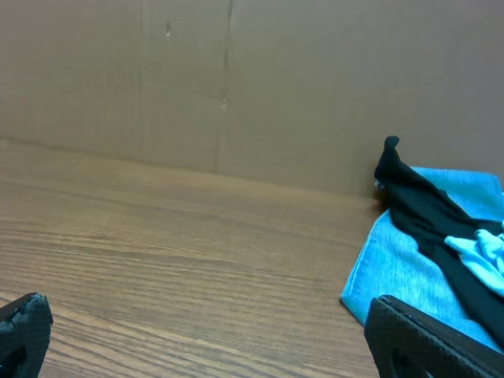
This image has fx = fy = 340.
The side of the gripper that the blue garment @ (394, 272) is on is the right.
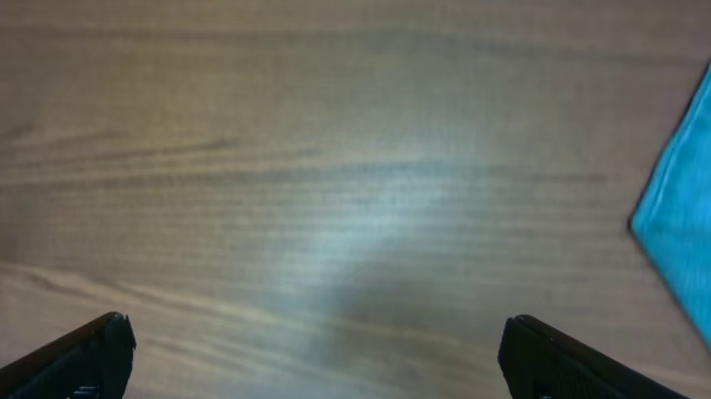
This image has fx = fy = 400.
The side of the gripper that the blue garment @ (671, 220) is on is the right.
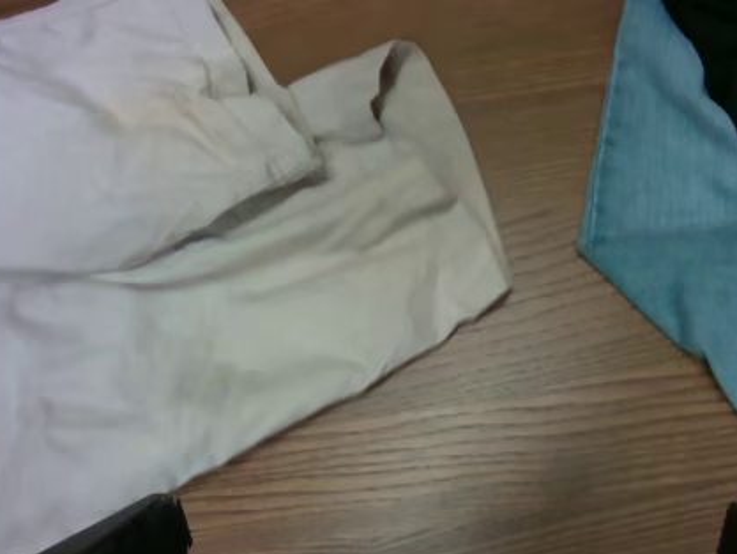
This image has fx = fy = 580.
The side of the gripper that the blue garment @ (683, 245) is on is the right.
